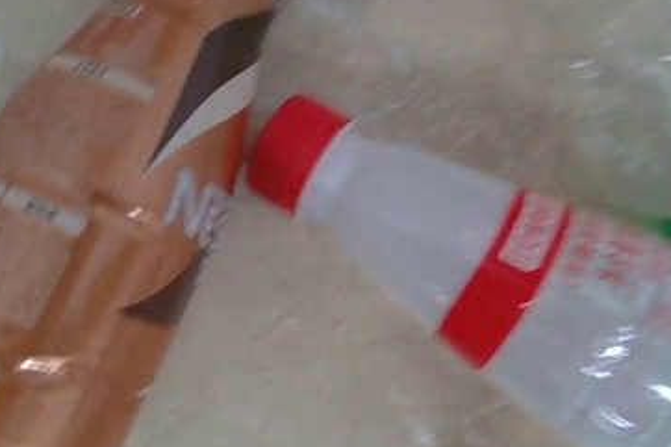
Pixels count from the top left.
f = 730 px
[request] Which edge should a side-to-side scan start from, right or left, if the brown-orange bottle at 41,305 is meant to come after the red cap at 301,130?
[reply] right
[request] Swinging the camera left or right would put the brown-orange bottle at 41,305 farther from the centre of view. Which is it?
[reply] right
